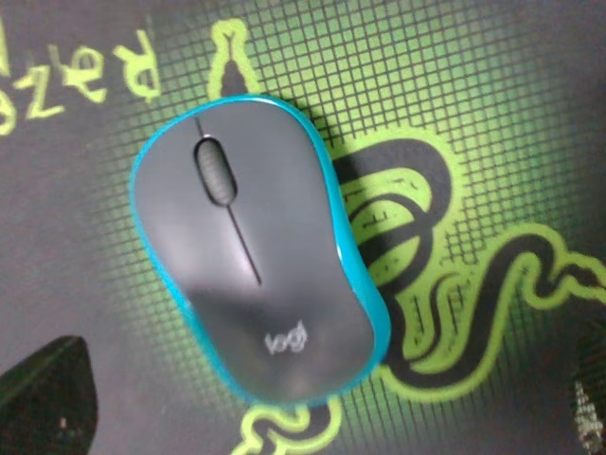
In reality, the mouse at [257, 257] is 48 mm wide.
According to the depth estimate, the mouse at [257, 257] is 140 mm from the camera.
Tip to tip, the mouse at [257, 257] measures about 81 mm.
